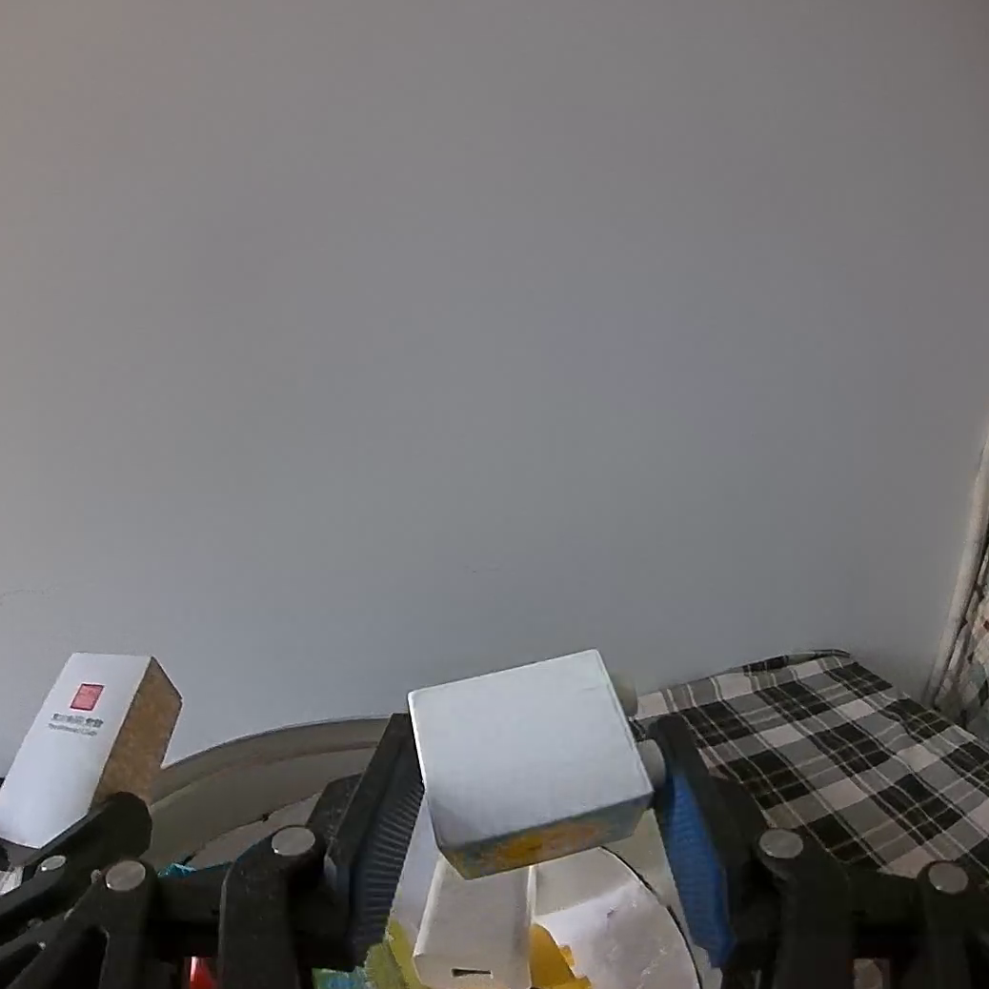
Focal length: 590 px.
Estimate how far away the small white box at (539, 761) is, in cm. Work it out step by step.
True size ≈ 3.6 cm
Edges: (425, 788), (634, 740)
Size in pixels = sqrt((634 - 425)^2 + (788 - 740)^2) = 214 px
Depth = focal length * true size / size in pixels = 590 * 3.6 / 214 = 9.9 cm
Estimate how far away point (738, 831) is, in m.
0.076
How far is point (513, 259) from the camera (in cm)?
30.2
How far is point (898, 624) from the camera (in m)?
0.454
